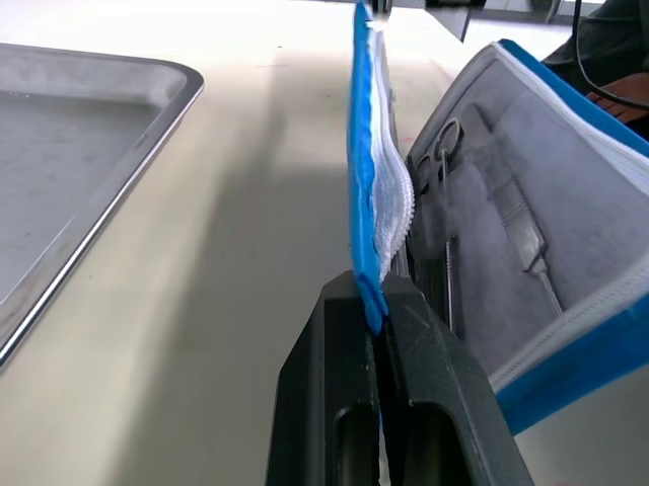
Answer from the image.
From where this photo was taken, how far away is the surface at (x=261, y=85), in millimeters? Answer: 324 millimeters
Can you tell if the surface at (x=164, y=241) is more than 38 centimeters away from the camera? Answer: No
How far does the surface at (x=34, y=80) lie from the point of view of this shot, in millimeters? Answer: 285 millimeters
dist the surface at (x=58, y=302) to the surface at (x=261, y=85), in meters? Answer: 0.238 meters
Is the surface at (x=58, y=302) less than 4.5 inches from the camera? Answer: No
